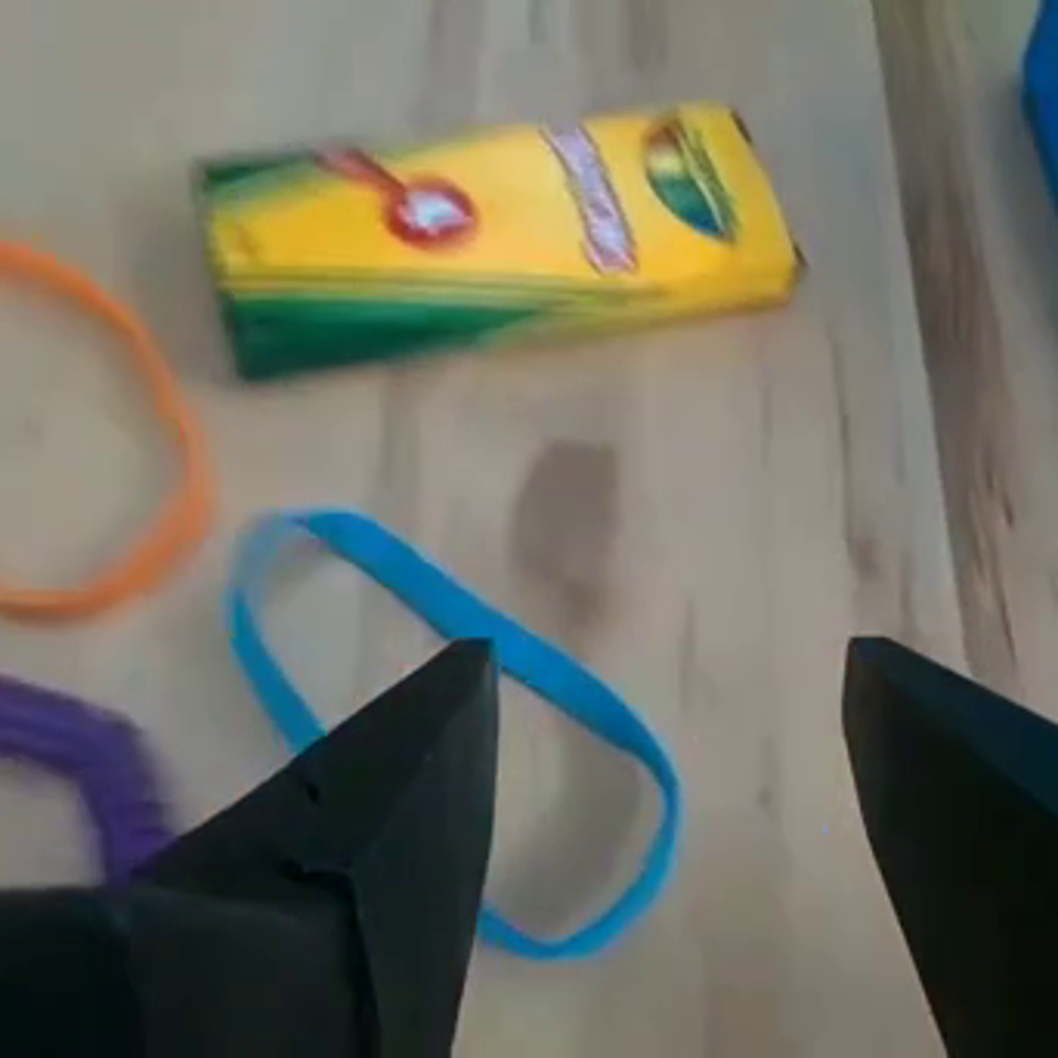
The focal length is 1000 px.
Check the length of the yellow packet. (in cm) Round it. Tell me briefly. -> Around 10 centimeters, longest side.
